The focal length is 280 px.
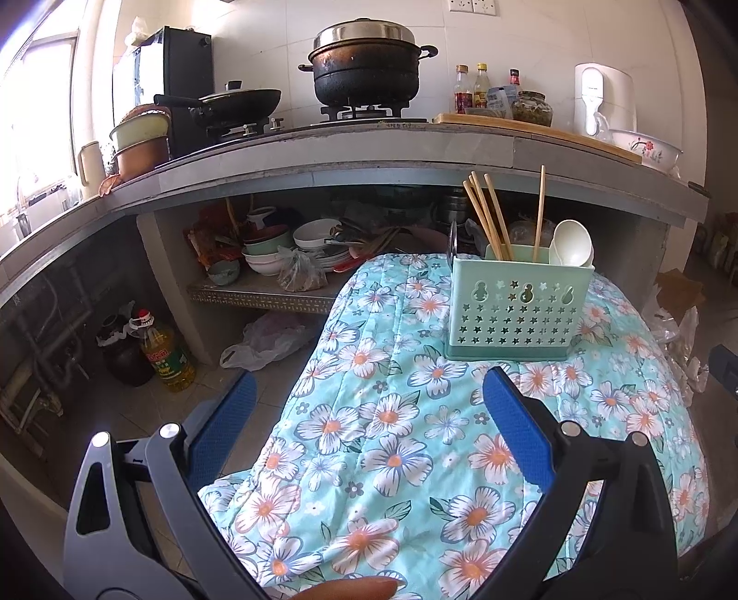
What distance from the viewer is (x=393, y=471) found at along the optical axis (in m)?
0.232

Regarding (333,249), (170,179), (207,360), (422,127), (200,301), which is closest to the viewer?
(422,127)

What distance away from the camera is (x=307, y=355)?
1.050 metres

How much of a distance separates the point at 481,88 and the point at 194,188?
0.899m

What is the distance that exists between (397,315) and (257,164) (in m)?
0.395

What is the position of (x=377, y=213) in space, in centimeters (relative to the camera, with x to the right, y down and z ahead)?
(2.0, -25.7, 89.5)

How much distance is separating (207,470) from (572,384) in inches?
15.33

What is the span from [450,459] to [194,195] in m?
0.751

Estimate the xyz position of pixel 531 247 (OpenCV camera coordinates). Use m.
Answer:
(0.213, -0.061, 0.331)

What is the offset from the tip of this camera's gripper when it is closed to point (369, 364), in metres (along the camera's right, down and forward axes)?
(-0.002, 0.055, 0.218)

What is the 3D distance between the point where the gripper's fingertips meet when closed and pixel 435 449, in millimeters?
184

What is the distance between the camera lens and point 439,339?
1.305 ft

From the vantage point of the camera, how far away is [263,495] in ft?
0.688

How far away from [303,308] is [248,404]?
0.692 metres

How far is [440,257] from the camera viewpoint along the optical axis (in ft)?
1.866

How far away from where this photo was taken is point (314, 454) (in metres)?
0.260

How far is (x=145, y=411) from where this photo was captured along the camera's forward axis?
78.6 cm

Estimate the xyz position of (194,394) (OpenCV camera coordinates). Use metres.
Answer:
(-0.678, 0.391, 0.888)

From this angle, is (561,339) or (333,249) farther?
(333,249)

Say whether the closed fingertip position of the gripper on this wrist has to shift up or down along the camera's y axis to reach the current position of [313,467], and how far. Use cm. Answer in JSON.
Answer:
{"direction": "down", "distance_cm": 13.8}

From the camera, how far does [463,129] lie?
391 millimetres

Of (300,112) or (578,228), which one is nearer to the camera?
(578,228)

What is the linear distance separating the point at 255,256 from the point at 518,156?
733mm

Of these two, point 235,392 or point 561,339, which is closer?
point 235,392

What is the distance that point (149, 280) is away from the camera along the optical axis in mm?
924

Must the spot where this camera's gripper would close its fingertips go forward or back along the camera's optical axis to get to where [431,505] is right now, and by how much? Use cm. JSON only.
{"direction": "forward", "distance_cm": 7.3}

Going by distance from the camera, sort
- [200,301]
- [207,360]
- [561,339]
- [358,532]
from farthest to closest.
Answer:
[207,360], [200,301], [561,339], [358,532]
